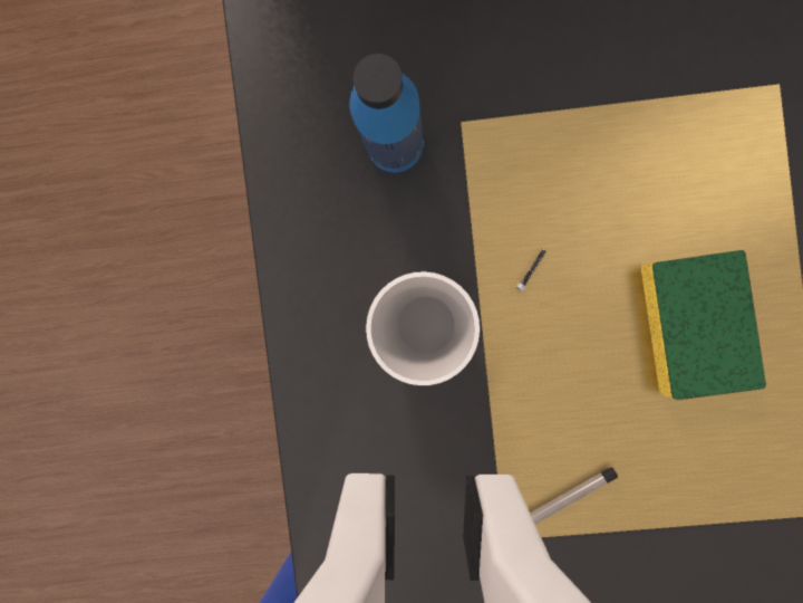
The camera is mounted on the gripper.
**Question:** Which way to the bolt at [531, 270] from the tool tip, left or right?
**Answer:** Right

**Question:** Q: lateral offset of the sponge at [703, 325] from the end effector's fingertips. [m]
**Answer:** Right: 0.231m

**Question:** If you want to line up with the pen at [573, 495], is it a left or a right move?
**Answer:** Right

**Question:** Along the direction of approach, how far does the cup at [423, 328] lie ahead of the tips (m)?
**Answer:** Roughly 0.373m

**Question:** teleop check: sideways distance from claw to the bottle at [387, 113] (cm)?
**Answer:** Left: 1.1cm

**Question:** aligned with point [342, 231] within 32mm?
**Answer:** No

